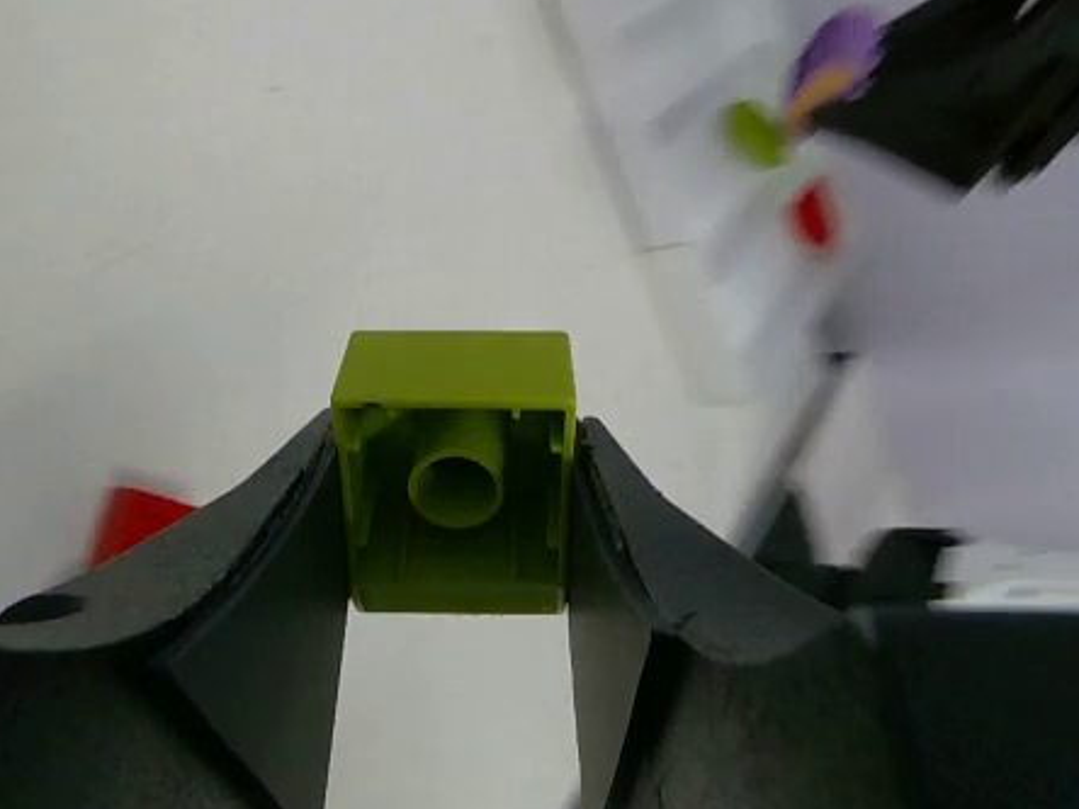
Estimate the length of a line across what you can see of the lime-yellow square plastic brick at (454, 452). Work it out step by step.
True size ≈ 4.0 cm
Edges: (454, 334), (454, 611)
Apparent size = 611 − 334 = 277 px
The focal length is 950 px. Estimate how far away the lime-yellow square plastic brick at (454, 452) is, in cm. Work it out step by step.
Distance = focal length × true size ÷ apparent size = 950 × 4.0 ÷ 277 = 13.7 cm
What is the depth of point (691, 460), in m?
0.707
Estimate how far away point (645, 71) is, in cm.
70.5
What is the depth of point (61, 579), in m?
0.343
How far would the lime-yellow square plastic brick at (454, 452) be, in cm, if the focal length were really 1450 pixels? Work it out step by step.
Distance = focal length × true size ÷ apparent size = 1450 × 4.0 ÷ 277 = 20.9 cm
